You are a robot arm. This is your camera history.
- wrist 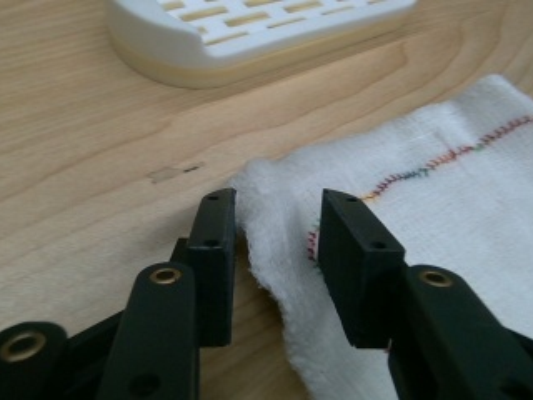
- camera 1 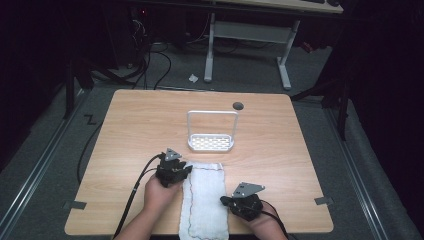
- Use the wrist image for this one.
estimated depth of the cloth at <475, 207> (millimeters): 134
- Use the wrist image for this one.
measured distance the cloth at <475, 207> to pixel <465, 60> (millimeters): 106
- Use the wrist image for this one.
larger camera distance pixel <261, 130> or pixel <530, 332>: pixel <261, 130>
